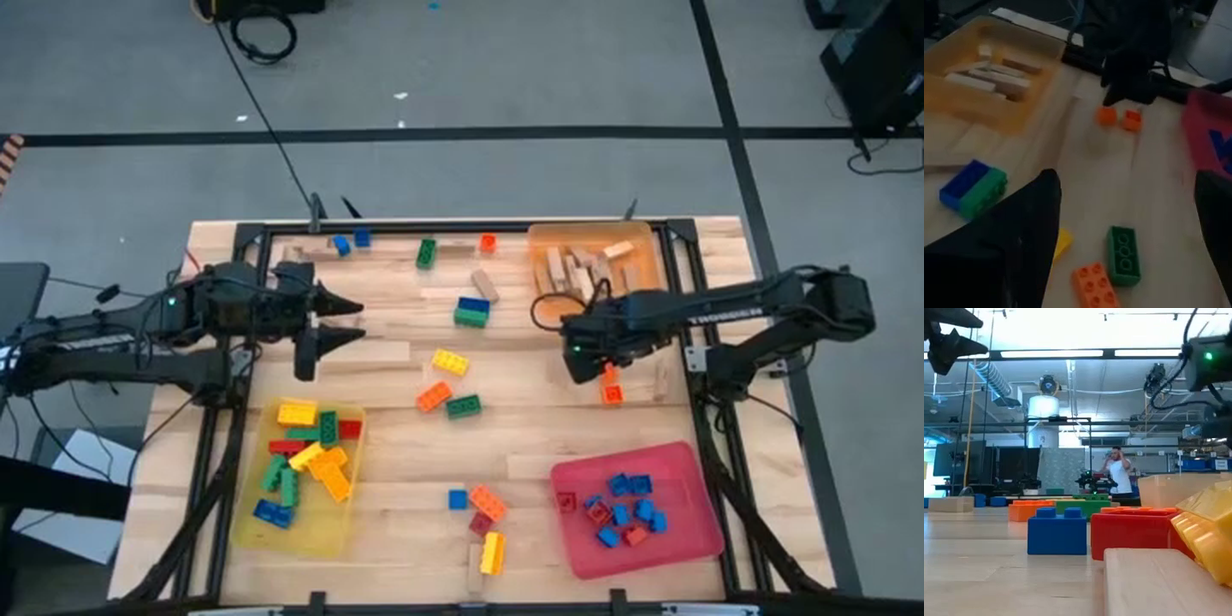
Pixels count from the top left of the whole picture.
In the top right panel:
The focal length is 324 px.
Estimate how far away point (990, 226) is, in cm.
6.6
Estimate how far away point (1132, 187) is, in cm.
49.4
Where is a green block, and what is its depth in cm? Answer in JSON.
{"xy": [1124, 252], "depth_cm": 37.9}
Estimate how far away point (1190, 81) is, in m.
0.834
